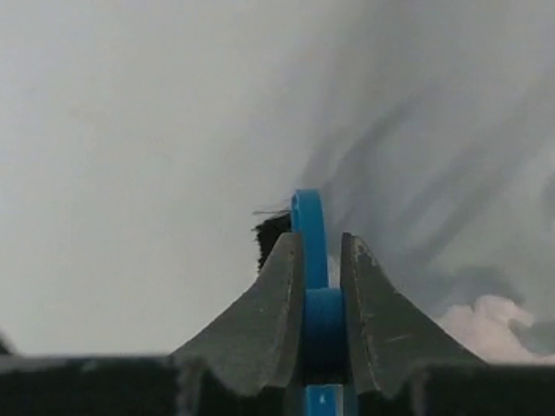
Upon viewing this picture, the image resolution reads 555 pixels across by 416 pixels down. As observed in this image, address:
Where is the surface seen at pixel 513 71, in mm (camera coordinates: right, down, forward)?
(91, -53, 231)

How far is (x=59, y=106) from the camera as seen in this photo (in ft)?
0.968

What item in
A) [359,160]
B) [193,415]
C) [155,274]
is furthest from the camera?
[155,274]

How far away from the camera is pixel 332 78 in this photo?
0.833ft

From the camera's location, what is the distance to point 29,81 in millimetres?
301

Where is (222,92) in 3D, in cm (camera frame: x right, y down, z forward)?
(-2.4, -5.0, 26.9)

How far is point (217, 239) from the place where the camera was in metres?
0.267

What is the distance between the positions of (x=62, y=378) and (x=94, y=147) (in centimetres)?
26.5

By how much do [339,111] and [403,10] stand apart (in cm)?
4.9

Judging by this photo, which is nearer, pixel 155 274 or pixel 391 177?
pixel 391 177

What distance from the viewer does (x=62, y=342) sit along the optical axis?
0.290m

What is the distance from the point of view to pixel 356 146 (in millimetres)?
250

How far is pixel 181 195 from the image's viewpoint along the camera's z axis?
10.77 inches

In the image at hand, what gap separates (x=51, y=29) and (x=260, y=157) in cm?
12.4

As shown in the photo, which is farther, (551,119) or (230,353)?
(551,119)

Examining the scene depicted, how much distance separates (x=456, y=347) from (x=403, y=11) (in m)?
0.191

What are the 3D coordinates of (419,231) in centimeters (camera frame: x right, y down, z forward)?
(5.6, 0.9, 24.1)

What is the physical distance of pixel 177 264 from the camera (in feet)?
0.895

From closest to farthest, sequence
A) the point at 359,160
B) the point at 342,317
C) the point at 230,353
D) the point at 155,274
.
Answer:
the point at 230,353, the point at 342,317, the point at 359,160, the point at 155,274

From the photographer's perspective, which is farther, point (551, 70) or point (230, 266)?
point (230, 266)

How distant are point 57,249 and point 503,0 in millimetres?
221

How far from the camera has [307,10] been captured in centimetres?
25.8

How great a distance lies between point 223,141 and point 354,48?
0.224ft
